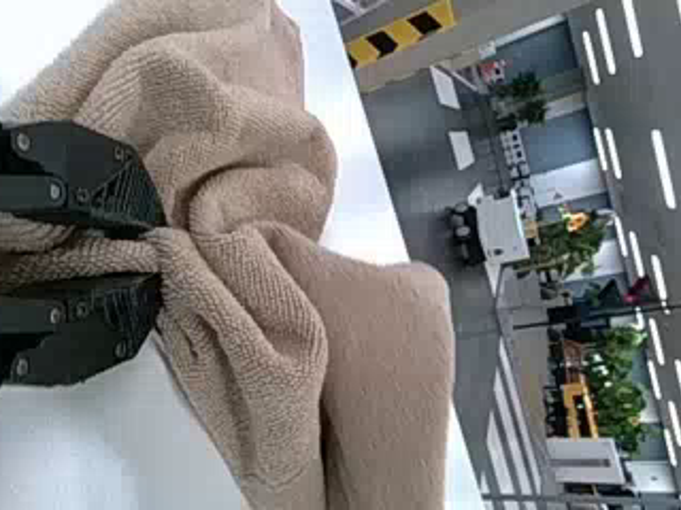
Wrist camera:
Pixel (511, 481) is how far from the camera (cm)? 468.9
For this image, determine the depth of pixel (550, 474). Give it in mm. 6741
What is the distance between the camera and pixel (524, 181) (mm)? 12398
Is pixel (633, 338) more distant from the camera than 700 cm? yes
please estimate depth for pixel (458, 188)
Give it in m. 6.026
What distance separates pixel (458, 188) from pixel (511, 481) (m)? 3.419
